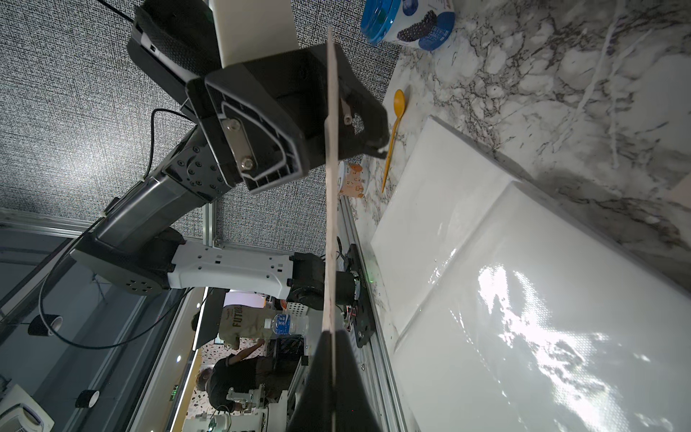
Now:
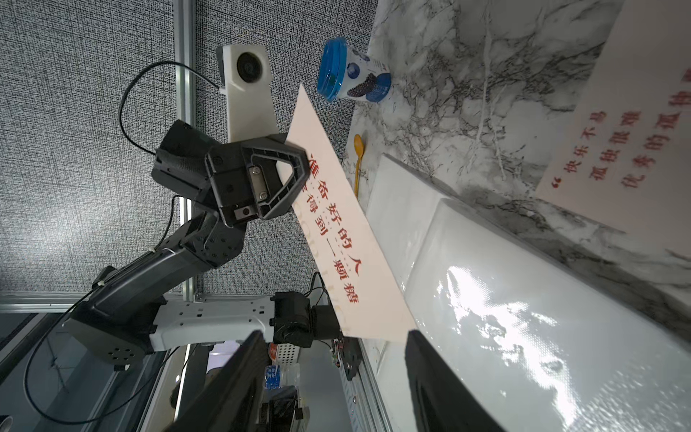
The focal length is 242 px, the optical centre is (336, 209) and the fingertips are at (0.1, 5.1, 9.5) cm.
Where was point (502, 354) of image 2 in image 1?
[568, 384]
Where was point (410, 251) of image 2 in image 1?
[453, 237]
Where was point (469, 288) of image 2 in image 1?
[534, 298]
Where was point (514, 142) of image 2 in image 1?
[647, 117]
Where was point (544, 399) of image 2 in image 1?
out of view
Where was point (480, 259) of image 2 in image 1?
[554, 266]
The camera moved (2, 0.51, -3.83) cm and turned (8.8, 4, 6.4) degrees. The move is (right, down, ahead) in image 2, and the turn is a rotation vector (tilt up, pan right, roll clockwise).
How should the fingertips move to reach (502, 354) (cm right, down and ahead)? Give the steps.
Match in image 1: (568, 384)
Lens distortion: small
Without the rotation = (568, 384) rotated by (-8.8, -4, -6.4) degrees = (583, 403)
Parallax in x = 583 − 502 = 81 px
Pixels from centre = 583 − 336 = 247 px
Depth = (focal length × move right − pixels from centre × move ahead) ÷ parallax = (242 × 2 − 247 × (-3.83)) ÷ 81 = (484 − (-946.01)) ÷ 81 = 1430.01 ÷ 81 = 17.7 cm
Right of the camera ≈ 12.2 cm
Down from the camera ≈ 9.9 cm
From the fingertips = (right, down, depth) − fingertips = (12.2, 9.9, 17.7) − (0.1, 5.1, 9.5) = (12.1, 4.8, 8.2) cm
Between the fingers? no
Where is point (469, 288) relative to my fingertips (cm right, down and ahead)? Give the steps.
Match in image 1: (534, 298)
Lens distortion: small
Without the rotation = (534, 298) rotated by (-8.8, -4, -6.4) degrees = (529, 314)
Parallax in x = 529 − 469 = 60 px
Pixels from centre = 529 − 336 = 193 px
Depth = (focal length × move right − pixels from centre × move ahead) ÷ parallax = (242 × 2 − 193 × (-3.83)) ÷ 60 = (484 − (-739.19)) ÷ 60 = 1223.19 ÷ 60 = 20.4 cm
Right of the camera ≈ 11.3 cm
Down from the camera ≈ 6.2 cm
From the fingertips = (right, down, depth) − fingertips = (11.3, 6.2, 20.4) − (0.1, 5.1, 9.5) = (11.2, 1.1, 10.9) cm
Between the fingers? no
